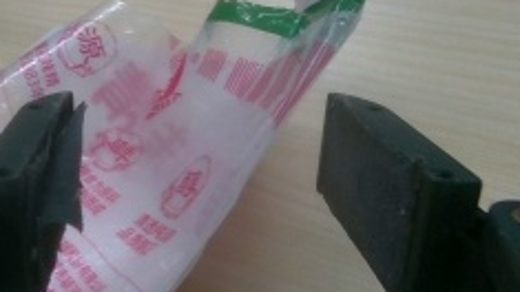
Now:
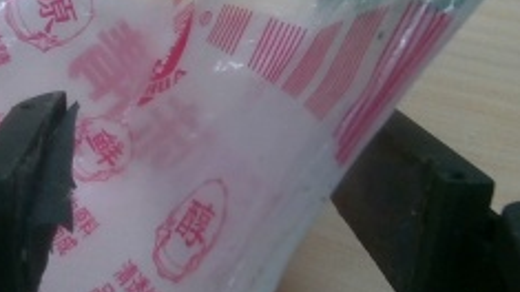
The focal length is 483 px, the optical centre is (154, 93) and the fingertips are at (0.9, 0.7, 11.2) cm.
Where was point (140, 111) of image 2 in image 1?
[147, 124]
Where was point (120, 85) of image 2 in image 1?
[130, 109]
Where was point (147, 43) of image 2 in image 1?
[149, 78]
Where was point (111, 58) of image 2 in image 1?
[123, 90]
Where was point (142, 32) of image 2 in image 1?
[146, 71]
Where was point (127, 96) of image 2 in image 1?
[135, 116]
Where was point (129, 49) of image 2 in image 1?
[136, 84]
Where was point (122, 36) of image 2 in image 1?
[131, 74]
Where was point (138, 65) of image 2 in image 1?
[142, 94]
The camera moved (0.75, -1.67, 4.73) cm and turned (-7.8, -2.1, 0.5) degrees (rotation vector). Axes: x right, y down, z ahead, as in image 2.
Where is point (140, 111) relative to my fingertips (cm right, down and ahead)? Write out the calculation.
Same point in image 1: (147, 124)
Lens distortion: small
With the camera's turn undone = (147, 124) rotated by (7.8, 2.1, -0.5) degrees = (165, 58)
Parallax in y = 58 - 111 = -53 px
Pixels from centre = 58 - 93 = -35 px
Depth = (focal length * move down - pixels from centre * move ahead) / parallax = (483 * (-1.67) - (-35) * 4.73) / (-53) = (-806.61 - (-165.55)) / (-53) = -641.06 / (-53) = 12.1 cm
Right of the camera = (x - centre x) * depth / focal length = (140 - 154) * 12.1 / 483 = -0.4 cm
Down from the camera = (y - centre y) * depth / focal length = (111 - 93) * 12.1 / 483 = 0.5 cm
From the fingertips = (right, down, depth) - fingertips = (-0.4, 0.5, 12.1) - (0.9, 0.7, 11.2) = (-1.3, -0.2, 0.9) cm
Is that point where the fingertips would close? maybe
